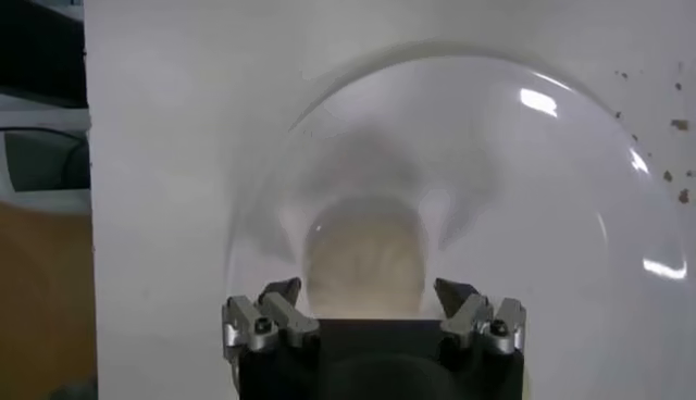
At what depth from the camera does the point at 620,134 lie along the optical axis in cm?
25.8

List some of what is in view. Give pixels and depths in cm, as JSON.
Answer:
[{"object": "baozi", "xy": [364, 261], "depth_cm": 25.1}]

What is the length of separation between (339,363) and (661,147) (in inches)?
11.59

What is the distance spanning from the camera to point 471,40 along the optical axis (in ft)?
0.855

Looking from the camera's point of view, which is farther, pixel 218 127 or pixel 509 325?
pixel 218 127

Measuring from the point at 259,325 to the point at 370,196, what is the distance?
13.0cm

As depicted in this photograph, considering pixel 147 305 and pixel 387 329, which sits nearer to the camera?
pixel 387 329

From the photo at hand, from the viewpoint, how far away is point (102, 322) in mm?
244

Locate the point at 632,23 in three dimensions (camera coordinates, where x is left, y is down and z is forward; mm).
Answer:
(-213, -135, 268)

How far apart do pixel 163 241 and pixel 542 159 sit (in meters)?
0.276

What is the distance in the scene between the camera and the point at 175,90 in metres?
0.249

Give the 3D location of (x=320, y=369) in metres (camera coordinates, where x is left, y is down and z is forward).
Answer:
(0.012, 0.062, 0.131)

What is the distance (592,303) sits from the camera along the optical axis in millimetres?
263

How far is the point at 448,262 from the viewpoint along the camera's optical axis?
0.257 m

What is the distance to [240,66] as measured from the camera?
0.251m

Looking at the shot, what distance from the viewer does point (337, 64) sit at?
255 mm

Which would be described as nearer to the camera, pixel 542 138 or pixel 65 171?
pixel 542 138

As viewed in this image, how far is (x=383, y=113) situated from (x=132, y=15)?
0.623 ft
